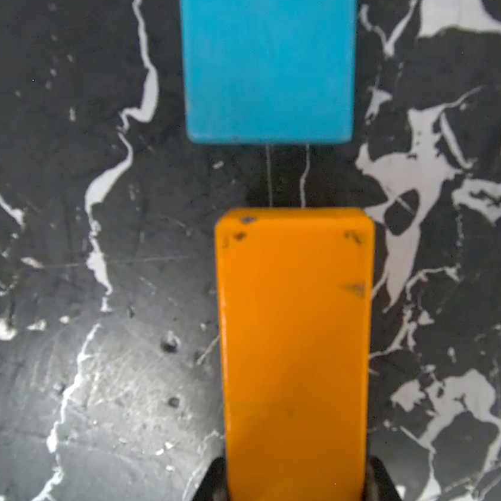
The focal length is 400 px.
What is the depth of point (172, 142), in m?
0.086
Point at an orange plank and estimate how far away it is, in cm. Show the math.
Pixel: (295, 257)
Opposite edges: (224, 405), (366, 405)
Apparent span = 366 - 224 = 142 px
Actual span ≈ 2.5 cm
Depth = focal length · actual span / apparent span = 400 · 2.5 / 142 = 7.0 cm
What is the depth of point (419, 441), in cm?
10.0
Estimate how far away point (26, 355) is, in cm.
9.5
